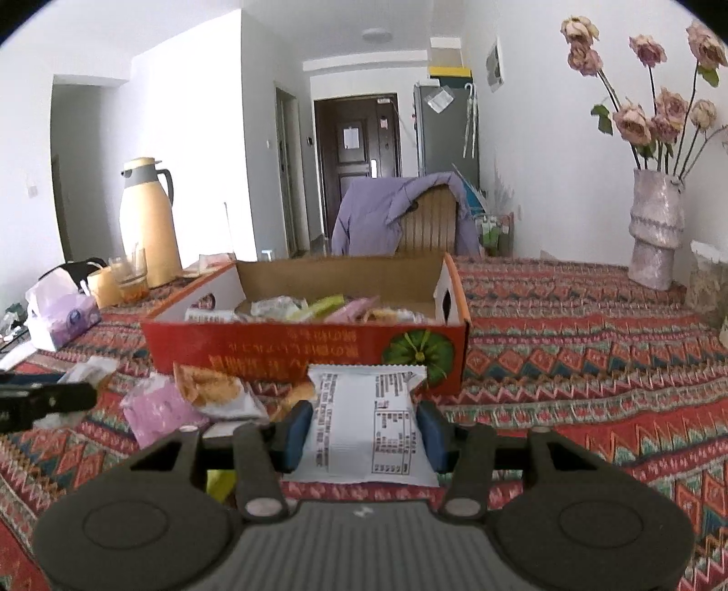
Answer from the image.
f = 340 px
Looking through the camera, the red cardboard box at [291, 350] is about 28.4 cm away.
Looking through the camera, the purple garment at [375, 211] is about 121.6 cm away.
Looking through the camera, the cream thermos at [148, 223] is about 62.4 cm away.
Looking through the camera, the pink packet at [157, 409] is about 23.6 cm away.
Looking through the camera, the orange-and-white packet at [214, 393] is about 25.0 cm away.
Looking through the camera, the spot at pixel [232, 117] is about 229.7 cm away.
